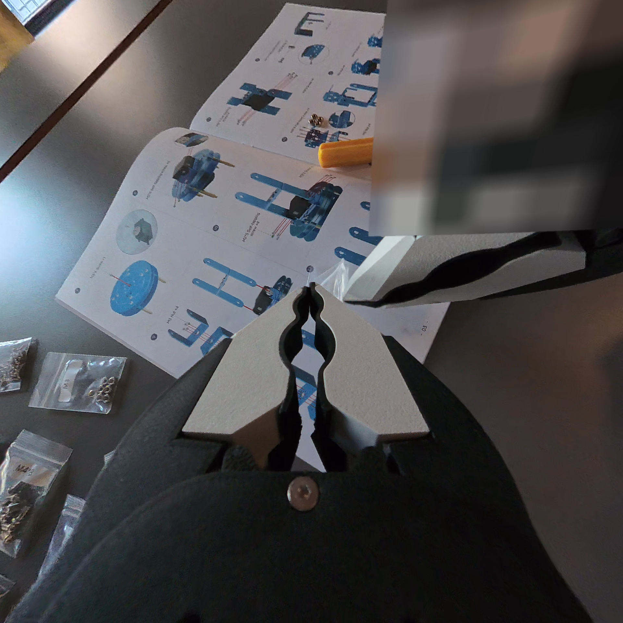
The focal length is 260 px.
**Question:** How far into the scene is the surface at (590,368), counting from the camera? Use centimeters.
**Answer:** around 15.2 centimeters

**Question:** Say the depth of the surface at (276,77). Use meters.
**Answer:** around 0.273 meters

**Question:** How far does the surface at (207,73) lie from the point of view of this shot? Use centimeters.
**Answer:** around 29.2 centimeters

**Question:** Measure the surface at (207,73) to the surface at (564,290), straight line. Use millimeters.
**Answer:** around 396 millimeters

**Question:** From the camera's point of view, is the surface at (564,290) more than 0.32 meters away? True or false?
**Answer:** false

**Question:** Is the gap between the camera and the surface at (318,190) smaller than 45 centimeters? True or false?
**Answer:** true

